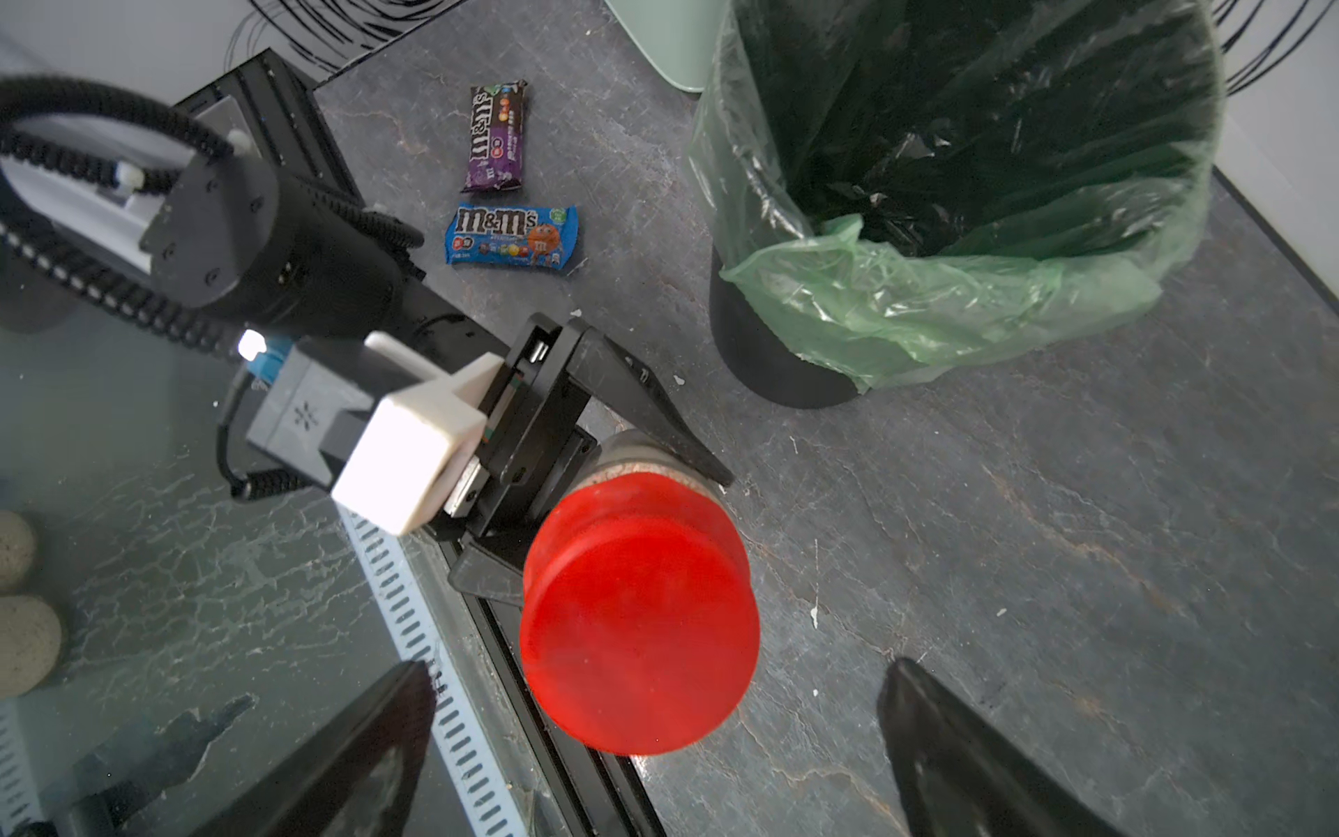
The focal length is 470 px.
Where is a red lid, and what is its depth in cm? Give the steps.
Location: (639, 617)
Opposite edges: (522, 613), (757, 613)
Span in the image = 757 - 522 = 235 px
True span: about 6.0 cm
Distance from the camera = focal length * true span / span in the image = 470 * 6.0 / 235 = 12.0 cm
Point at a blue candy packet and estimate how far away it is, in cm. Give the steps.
Location: (527, 236)
Opposite edges: (446, 234), (577, 238)
Span in the image = sqrt((577 - 446)^2 + (238 - 234)^2) = 131 px
True span: about 13.0 cm
Distance from the camera = focal length * true span / span in the image = 470 * 13.0 / 131 = 46.6 cm
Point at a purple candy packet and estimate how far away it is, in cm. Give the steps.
Location: (499, 100)
Opposite edges: (491, 190), (497, 84)
Span in the image = sqrt((497 - 491)^2 + (190 - 84)^2) = 106 px
True span: about 10.8 cm
Distance from the camera = focal length * true span / span in the image = 470 * 10.8 / 106 = 47.9 cm
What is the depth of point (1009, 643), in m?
0.379
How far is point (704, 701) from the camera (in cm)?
12.4
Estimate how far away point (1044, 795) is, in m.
0.062
